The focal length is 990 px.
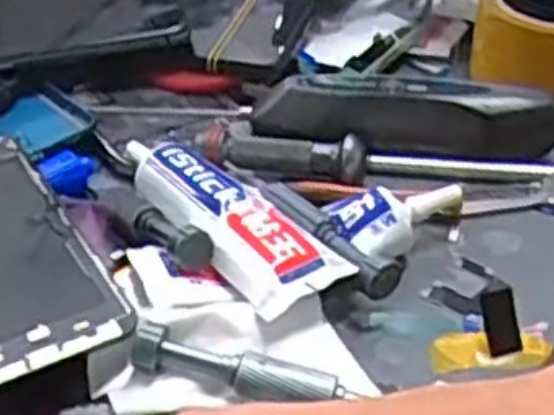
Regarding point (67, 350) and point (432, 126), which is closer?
point (67, 350)

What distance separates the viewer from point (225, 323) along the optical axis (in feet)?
1.207

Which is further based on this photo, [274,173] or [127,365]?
[274,173]

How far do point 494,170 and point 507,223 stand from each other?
0.112 feet

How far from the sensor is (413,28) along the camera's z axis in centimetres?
58.8

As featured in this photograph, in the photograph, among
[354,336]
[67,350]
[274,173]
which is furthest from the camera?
[274,173]

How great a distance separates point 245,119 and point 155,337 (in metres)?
0.169

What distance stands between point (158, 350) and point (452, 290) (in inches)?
4.95

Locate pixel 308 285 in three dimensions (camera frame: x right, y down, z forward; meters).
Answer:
(0.012, 0.030, 0.379)

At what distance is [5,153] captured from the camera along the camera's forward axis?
0.450 metres

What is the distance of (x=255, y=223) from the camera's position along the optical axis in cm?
39.6

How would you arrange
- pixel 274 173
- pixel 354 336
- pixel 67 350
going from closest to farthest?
pixel 67 350, pixel 354 336, pixel 274 173

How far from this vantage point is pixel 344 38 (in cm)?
57.0

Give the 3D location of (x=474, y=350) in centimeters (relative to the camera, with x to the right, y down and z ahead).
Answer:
(7.4, 5.4, 37.6)

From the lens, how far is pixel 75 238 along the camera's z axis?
0.395m

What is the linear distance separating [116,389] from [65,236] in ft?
0.246

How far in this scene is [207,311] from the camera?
370mm

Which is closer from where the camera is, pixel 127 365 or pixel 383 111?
pixel 127 365

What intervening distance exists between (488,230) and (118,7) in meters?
0.244

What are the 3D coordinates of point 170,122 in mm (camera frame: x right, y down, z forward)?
(-54, -43, 503)

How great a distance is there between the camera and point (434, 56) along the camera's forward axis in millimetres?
576

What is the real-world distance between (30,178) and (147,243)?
65 mm

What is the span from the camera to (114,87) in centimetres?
52.5
